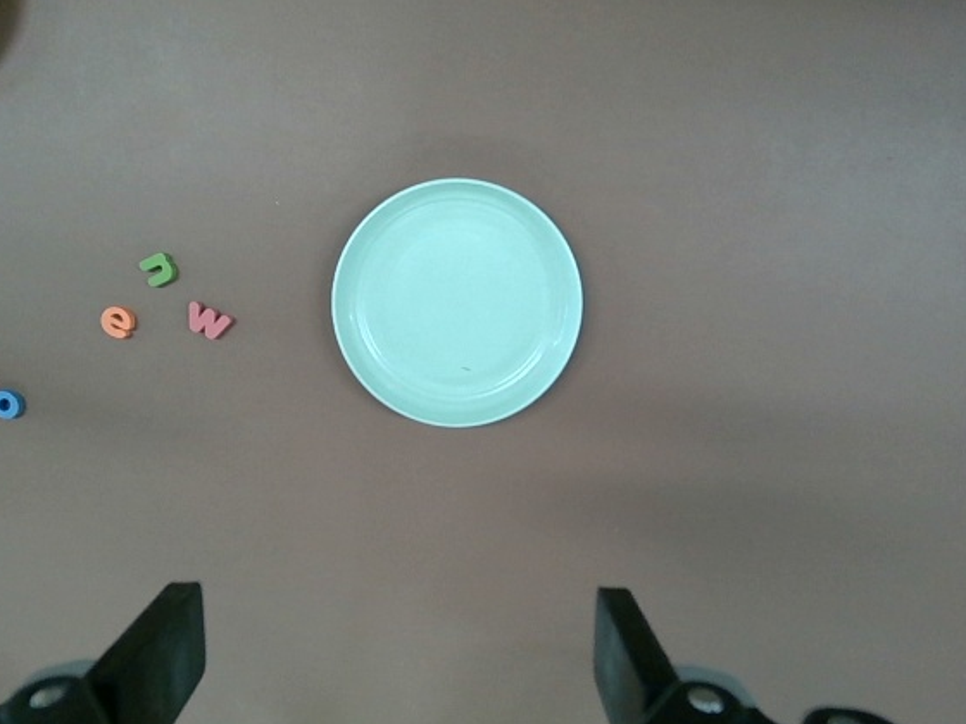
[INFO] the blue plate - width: 199 mm
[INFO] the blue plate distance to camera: 548 mm
